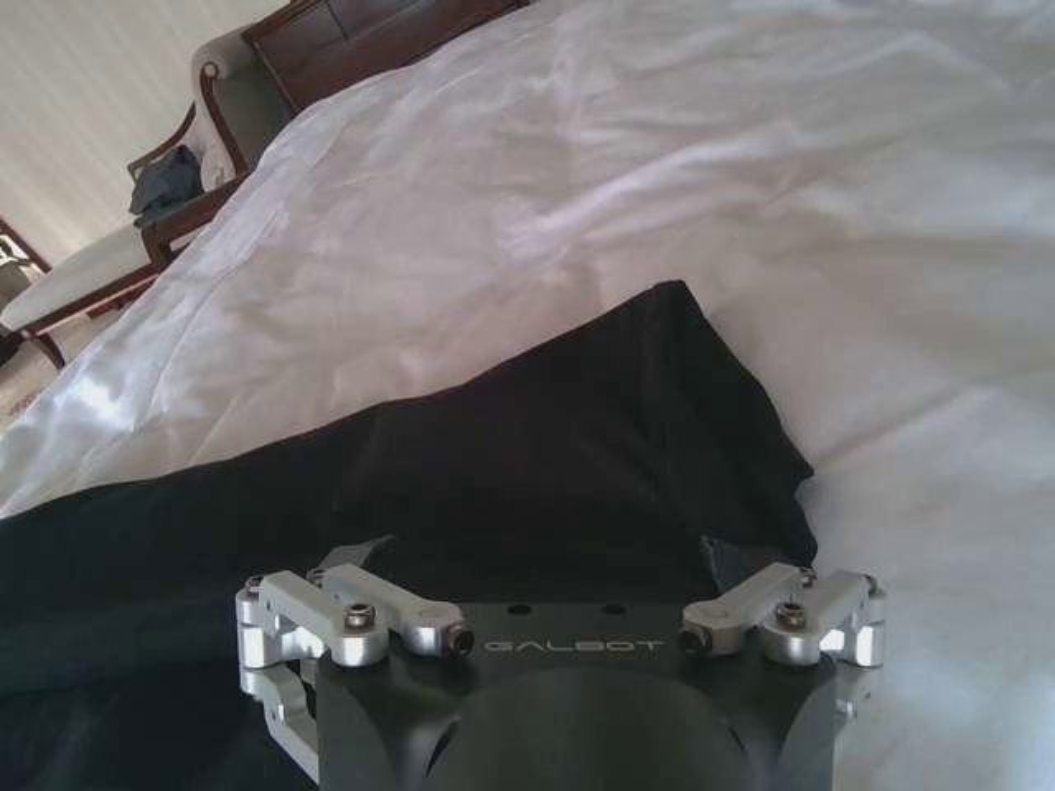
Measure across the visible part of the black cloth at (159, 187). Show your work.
Physical span ≈ 38.8 cm
Opposite edges: (131, 203), (198, 165)
Apparent span = √((198 - 131)² + (203 - 165)²) = 77 px
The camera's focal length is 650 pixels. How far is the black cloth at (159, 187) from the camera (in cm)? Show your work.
Depth = focal length · physical span / apparent span = 650 · 38.8 / 77 = 327.5 cm
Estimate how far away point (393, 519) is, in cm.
29.2
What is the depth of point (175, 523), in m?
0.346
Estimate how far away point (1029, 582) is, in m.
0.169
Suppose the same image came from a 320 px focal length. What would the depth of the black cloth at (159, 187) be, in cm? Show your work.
Depth = focal length · physical span / apparent span = 320 · 38.8 / 77 = 161.2 cm
